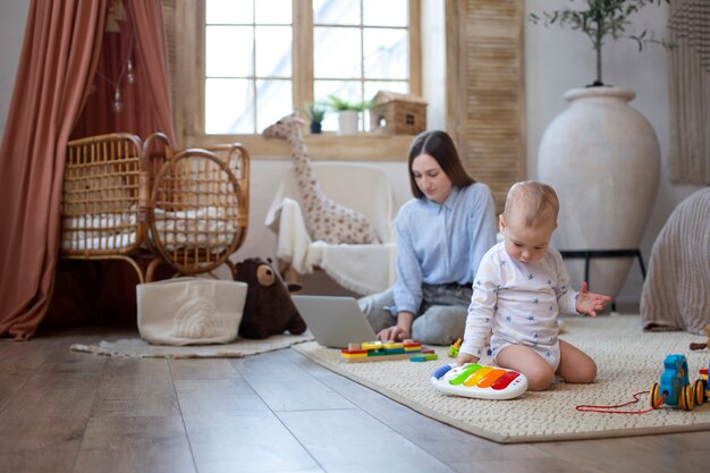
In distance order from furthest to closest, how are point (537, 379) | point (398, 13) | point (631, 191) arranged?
point (398, 13) → point (631, 191) → point (537, 379)

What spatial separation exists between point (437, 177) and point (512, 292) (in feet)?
3.19

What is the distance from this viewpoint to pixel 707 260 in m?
3.19

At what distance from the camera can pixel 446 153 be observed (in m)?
2.89

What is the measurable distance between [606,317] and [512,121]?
52.2 inches

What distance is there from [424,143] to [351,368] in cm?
88

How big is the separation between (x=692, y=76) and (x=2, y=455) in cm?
454

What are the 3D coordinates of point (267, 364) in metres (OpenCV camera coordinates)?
(-0.25, 0.36, 2.51)

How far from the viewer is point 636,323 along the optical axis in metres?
3.74

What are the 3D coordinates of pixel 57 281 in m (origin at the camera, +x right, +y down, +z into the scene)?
(-1.32, 0.20, 3.91)

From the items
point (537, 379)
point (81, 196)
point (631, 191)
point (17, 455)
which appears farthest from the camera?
point (631, 191)

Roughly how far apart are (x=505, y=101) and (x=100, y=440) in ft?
12.7

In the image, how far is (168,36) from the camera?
15.1ft

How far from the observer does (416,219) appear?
10.0 ft

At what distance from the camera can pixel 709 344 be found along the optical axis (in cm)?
243

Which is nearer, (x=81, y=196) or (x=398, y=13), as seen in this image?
(x=81, y=196)

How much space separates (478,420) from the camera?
61.8 inches

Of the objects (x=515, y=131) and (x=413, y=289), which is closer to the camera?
(x=413, y=289)

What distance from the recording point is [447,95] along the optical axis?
4.87 metres

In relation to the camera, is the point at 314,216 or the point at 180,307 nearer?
the point at 180,307

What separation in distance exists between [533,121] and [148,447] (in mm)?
3996

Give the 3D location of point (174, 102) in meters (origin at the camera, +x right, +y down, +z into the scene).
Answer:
(-0.94, -0.70, 4.60)

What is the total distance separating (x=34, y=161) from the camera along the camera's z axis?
3471 millimetres
